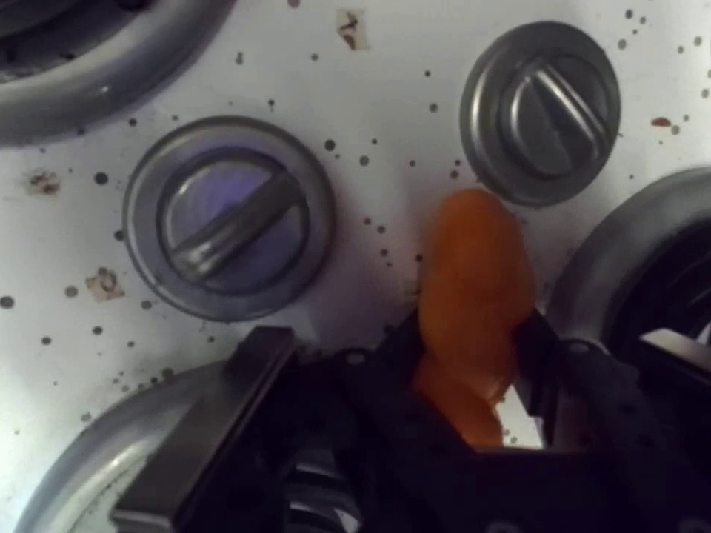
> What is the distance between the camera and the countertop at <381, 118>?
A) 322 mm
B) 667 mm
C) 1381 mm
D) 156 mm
D
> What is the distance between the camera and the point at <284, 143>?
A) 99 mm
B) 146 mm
B
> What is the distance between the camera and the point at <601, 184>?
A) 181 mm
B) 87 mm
A
